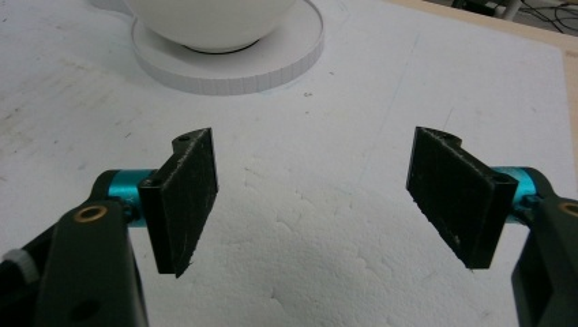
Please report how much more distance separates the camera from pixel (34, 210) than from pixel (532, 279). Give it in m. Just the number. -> 0.089
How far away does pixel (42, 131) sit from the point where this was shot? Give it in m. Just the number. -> 0.191
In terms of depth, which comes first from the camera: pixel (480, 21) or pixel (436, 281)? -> pixel (436, 281)
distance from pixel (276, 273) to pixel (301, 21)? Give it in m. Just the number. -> 0.219
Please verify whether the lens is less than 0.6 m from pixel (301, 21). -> yes
